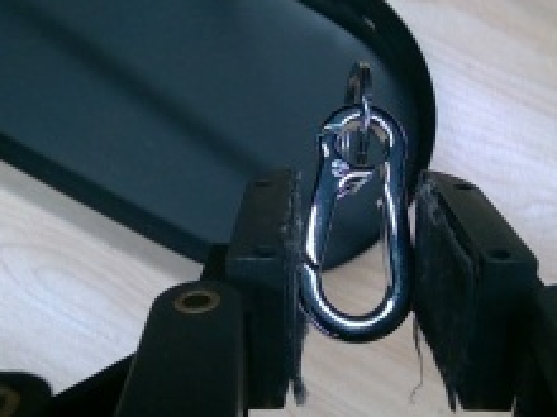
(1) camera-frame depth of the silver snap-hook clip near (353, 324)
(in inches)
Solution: 3.7 inches
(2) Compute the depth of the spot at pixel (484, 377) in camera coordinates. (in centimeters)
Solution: 8.0 centimeters
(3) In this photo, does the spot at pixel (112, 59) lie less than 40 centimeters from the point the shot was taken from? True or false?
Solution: true
